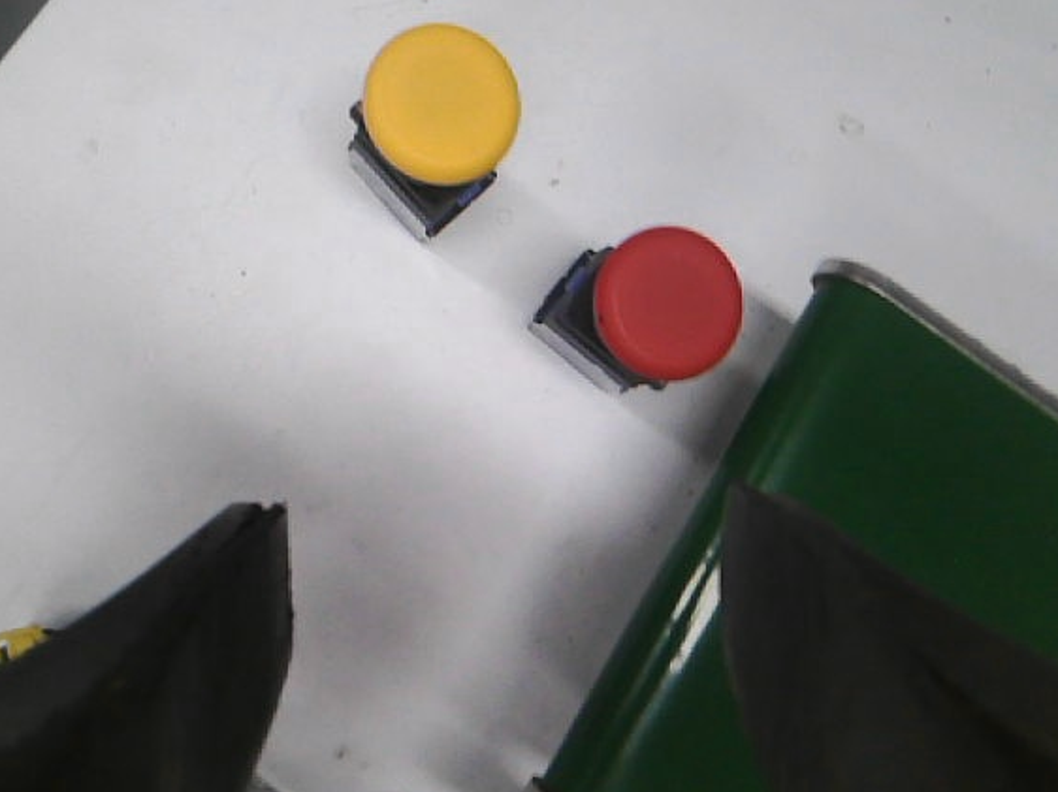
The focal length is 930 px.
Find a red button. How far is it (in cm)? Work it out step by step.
Pixel: (667, 285)
Endpoints: (669, 226), (669, 379)
Span in the image = 379 - 226 = 153 px
Actual span ~ 3.9 cm
Distance = focal length * actual span / span in the image = 930 * 3.9 / 153 = 23.7 cm
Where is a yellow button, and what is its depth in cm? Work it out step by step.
Pixel: (441, 91)
Endpoints: (441, 25), (441, 183)
Span in the image = 183 - 25 = 158 px
Actual span ~ 3.9 cm
Distance = focal length * actual span / span in the image = 930 * 3.9 / 158 = 23.0 cm
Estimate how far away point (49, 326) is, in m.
0.275
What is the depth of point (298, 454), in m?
0.286
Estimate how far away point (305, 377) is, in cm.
28.8
